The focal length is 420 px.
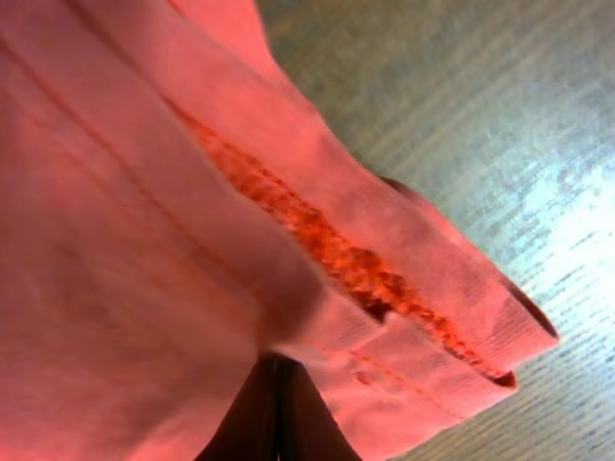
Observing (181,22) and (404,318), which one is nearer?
(181,22)

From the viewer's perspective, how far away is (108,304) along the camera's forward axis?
0.091 metres

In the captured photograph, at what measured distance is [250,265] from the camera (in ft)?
0.290

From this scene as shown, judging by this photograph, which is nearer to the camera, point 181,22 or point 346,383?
point 181,22

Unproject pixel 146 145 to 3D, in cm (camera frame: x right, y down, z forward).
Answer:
(-3.1, -1.7, 7.8)

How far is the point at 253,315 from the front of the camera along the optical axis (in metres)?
0.092

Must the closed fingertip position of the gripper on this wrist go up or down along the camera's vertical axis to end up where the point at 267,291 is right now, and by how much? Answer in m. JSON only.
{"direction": "up", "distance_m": 0.021}

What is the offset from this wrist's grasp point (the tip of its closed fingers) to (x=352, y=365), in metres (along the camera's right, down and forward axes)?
(0.017, -0.004, 0.001)

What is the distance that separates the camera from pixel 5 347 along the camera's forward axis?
93 millimetres

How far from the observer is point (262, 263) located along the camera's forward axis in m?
0.088

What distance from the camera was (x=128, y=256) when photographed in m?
0.087

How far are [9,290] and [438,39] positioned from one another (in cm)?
10.5

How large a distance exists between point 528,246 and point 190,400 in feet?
0.282

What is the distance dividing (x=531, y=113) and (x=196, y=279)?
0.076 meters

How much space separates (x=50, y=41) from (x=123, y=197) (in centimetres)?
3.1

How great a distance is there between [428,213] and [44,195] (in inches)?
3.15

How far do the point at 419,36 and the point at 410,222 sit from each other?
0.036m

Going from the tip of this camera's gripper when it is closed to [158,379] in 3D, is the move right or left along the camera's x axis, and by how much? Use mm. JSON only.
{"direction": "left", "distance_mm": 29}

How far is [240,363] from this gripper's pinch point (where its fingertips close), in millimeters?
9

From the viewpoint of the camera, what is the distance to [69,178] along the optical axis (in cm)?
8.1

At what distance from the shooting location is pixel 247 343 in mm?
95

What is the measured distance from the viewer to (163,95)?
7.6 cm

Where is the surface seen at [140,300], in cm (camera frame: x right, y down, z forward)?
(-3.8, 1.6, 9.1)

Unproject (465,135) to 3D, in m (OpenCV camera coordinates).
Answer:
(0.031, -0.019, 0.084)
